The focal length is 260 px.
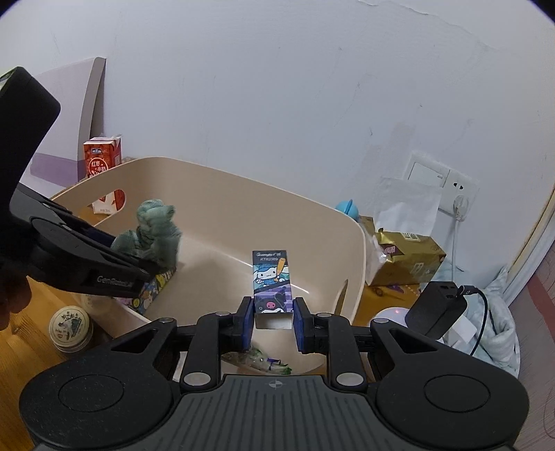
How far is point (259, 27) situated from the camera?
36.7 centimetres

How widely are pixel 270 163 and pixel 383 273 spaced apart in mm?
320

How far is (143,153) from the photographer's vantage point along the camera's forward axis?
586 millimetres

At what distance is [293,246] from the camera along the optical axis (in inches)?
12.11

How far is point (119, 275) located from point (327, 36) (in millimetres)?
491

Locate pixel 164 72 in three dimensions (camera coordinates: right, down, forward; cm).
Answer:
(-25.7, -39.3, 45.5)

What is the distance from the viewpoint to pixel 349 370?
61 mm

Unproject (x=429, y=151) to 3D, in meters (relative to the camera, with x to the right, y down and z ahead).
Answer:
(0.297, -0.180, 0.417)

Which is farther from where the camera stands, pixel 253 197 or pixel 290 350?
pixel 253 197

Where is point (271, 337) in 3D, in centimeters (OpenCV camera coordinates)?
(-0.6, 9.9, 26.4)

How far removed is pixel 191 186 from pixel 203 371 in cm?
29.4

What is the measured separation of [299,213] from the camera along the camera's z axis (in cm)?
28.7

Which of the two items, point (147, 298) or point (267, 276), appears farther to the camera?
point (147, 298)

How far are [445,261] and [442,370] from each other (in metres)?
0.574

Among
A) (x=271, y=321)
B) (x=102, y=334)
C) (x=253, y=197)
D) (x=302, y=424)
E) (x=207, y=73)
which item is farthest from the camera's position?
(x=207, y=73)

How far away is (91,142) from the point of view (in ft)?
1.006

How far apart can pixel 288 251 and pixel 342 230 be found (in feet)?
0.247

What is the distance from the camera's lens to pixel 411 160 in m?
0.435

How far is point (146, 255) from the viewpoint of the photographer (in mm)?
195

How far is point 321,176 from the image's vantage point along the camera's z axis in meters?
0.507

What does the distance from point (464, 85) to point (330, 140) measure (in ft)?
1.005

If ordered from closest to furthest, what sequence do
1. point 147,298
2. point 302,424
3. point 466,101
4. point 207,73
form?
point 302,424 < point 147,298 < point 466,101 < point 207,73

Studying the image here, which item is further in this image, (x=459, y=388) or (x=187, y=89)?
(x=187, y=89)
